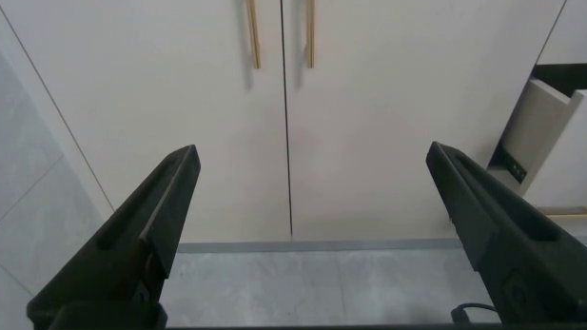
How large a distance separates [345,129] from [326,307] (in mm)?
449

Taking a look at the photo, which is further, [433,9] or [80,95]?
[80,95]

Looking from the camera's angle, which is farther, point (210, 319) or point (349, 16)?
point (210, 319)

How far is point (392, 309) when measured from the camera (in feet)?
2.413

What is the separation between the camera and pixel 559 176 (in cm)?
47.9

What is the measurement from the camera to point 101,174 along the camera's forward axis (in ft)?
2.044

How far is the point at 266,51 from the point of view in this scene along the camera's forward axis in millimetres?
480

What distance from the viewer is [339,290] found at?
777 millimetres

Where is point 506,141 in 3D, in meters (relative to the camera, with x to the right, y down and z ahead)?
(0.406, -0.045, 0.583)

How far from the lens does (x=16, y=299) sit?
1.603 ft

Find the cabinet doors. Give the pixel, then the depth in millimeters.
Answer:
(370, 106), 538 millimeters

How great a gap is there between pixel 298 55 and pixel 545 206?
0.491 m

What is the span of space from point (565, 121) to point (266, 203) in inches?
21.09

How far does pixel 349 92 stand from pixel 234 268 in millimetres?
569

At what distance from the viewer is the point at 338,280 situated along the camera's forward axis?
0.800 metres

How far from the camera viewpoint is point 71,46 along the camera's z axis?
47.0 cm

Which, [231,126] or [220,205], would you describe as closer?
[231,126]

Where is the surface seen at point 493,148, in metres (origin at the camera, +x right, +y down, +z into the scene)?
(0.385, -0.031, 0.591)
